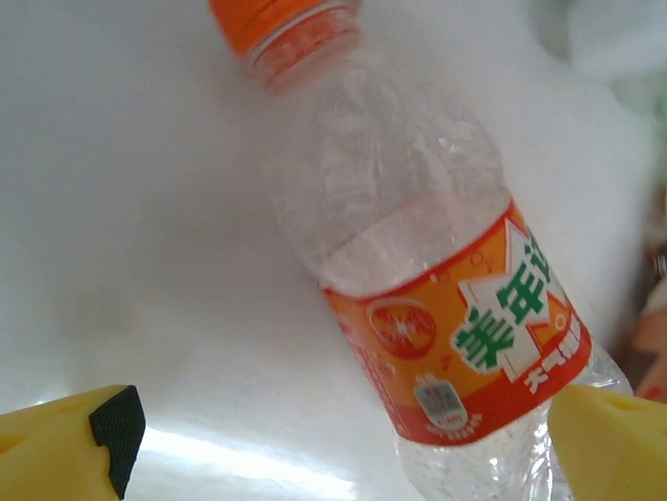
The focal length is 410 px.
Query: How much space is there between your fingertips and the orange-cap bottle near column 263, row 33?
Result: 93 millimetres
